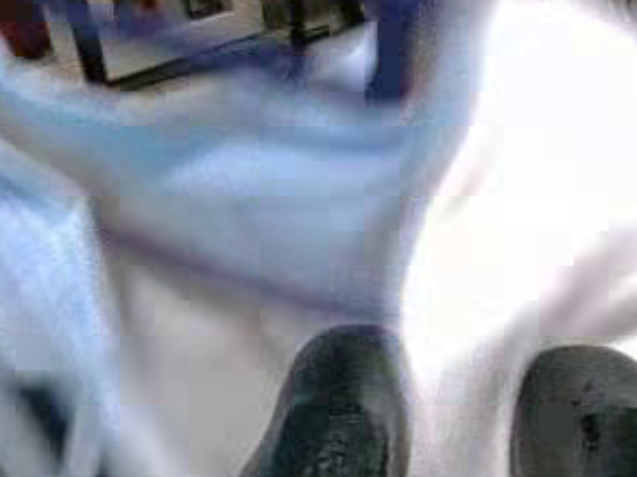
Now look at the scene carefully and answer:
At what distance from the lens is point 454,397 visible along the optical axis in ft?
0.303

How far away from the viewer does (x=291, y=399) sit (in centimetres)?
8.0

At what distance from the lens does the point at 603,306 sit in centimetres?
10.5

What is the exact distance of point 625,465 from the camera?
0.223 ft

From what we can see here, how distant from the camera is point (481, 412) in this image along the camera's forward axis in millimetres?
93

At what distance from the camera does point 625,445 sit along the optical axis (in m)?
0.070
